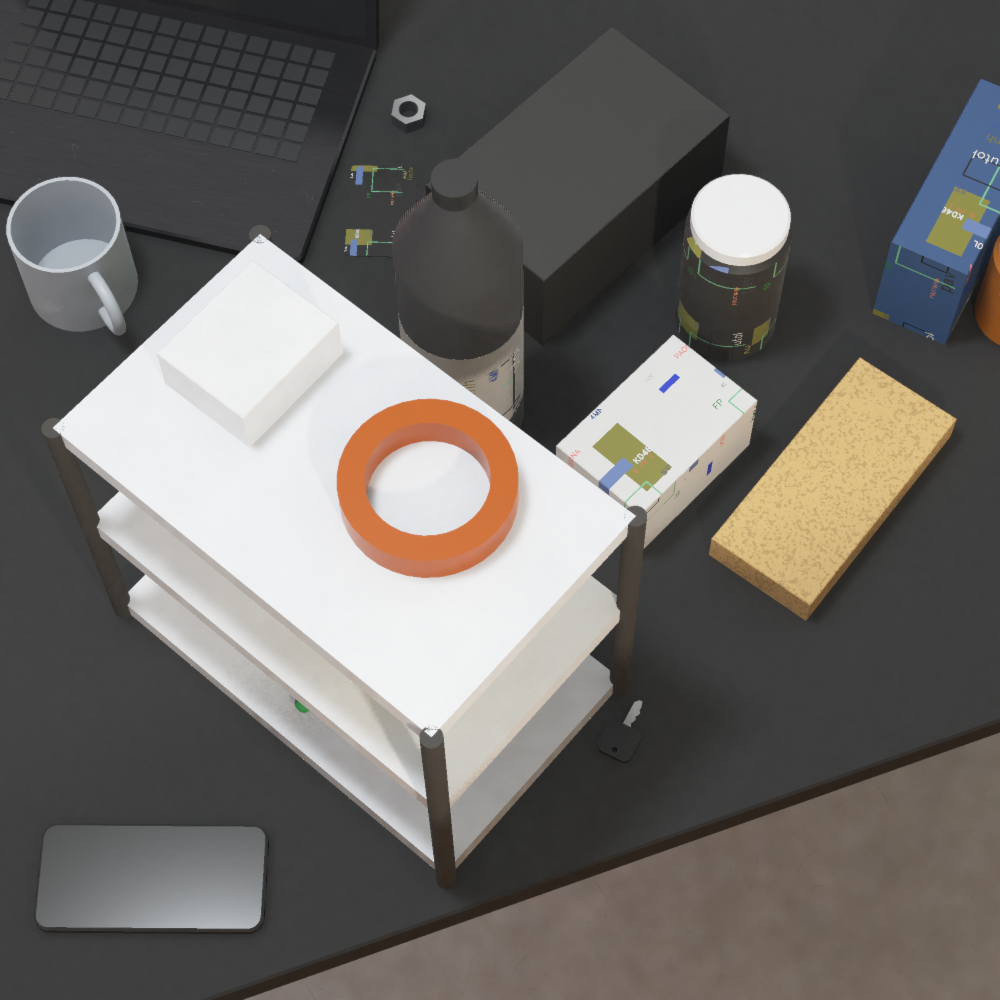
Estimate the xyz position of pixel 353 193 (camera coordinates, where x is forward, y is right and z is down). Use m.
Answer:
(1.815, -0.117, -0.246)

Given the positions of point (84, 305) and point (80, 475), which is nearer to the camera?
point (80, 475)

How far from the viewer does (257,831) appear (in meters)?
1.570

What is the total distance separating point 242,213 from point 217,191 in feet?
0.097

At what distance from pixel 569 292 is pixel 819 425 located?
0.702 ft

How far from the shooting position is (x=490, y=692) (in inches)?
57.66

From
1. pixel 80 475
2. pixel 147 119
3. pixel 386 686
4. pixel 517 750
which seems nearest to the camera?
pixel 386 686

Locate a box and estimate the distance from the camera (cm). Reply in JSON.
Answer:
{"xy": [250, 353], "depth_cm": 138.3}

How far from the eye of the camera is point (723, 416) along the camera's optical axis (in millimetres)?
1642

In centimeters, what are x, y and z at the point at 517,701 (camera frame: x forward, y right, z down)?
(146.2, 1.1, 13.0)

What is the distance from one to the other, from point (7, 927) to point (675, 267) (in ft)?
2.332

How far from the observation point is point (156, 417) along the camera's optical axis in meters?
1.408

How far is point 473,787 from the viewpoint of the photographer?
157.4 centimetres

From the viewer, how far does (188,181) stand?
1.808m

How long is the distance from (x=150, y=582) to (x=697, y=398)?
420 millimetres

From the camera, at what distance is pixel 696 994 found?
2.356 m

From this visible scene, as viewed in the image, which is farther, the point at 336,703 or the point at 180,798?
the point at 180,798

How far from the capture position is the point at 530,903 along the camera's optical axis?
7.879 feet
